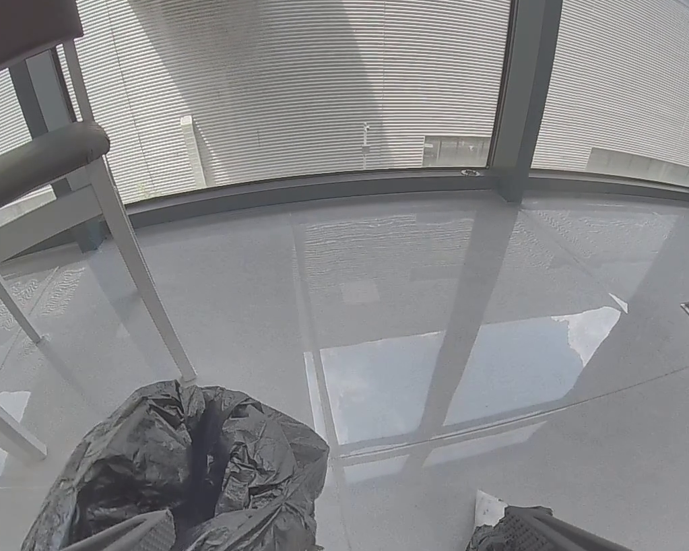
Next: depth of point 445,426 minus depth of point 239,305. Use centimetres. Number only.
-24.4

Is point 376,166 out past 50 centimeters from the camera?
Yes

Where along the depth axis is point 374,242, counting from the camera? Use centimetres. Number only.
92.8

